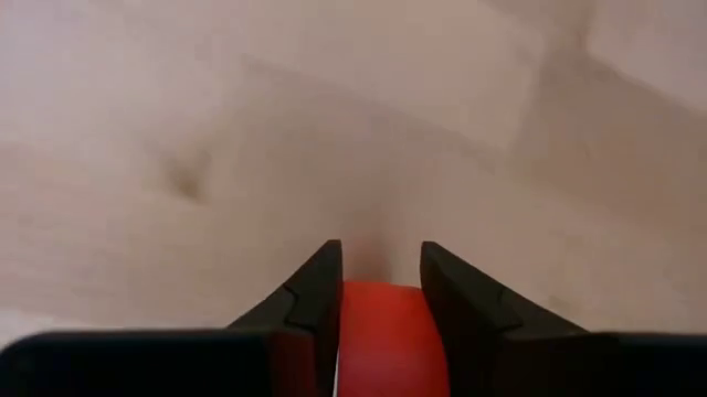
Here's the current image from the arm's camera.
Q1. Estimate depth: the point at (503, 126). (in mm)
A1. 134

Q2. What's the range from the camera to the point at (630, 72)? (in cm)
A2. 14.3

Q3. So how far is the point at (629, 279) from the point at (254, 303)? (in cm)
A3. 16.1

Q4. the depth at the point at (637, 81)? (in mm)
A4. 144

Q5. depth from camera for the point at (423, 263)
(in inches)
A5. 3.9

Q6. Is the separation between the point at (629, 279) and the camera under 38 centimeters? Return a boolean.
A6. True

